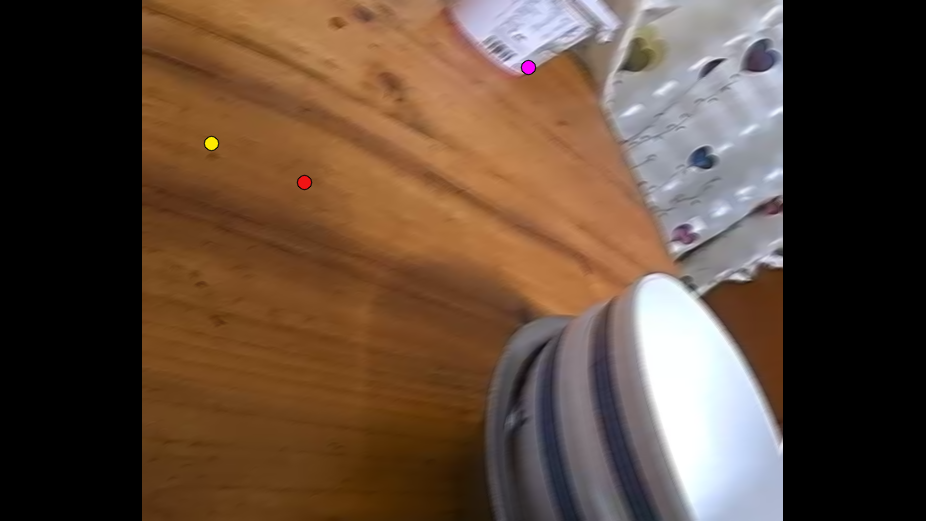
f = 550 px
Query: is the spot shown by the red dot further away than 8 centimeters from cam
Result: Yes.
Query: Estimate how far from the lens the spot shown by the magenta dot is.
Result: 42.6 centimeters.
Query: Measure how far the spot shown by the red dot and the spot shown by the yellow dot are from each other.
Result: 3.8 centimeters.
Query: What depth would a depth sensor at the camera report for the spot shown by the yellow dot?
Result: 17.2 centimeters.
